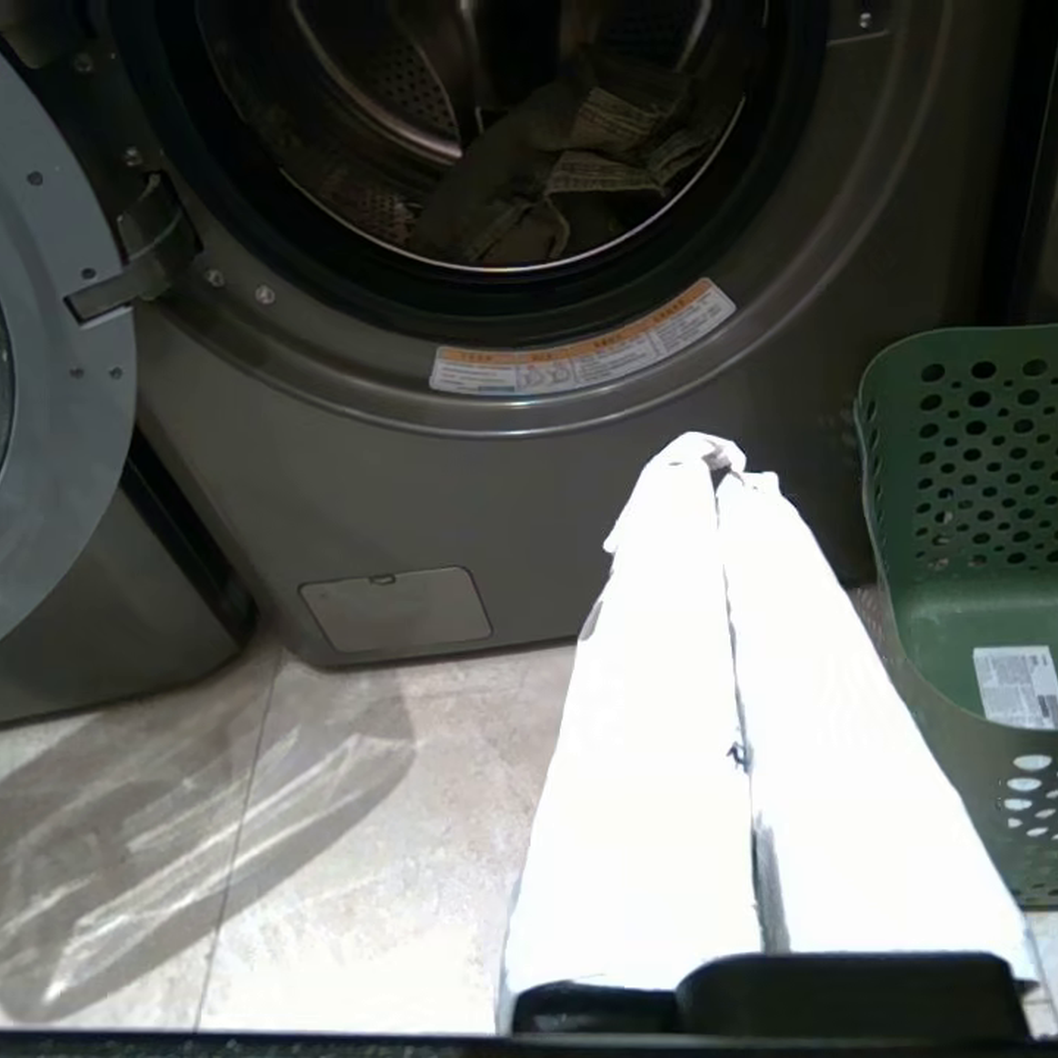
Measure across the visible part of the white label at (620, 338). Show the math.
Physical size ≈ 23.9 cm
Endpoints: (434, 387), (735, 309)
Apparent size = √((735 − 434)² + (387 − 309)²) = 311 px
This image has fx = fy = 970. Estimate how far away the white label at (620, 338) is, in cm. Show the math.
Distance = focal length × physical size ÷ apparent size = 970 × 23.9 ÷ 311 = 74.5 cm
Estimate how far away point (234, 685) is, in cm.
98.0
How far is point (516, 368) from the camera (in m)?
0.744
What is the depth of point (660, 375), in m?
0.744
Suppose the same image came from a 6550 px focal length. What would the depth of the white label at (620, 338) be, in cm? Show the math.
Distance = focal length × physical size ÷ apparent size = 6550 × 23.9 ÷ 311 = 503.4 cm
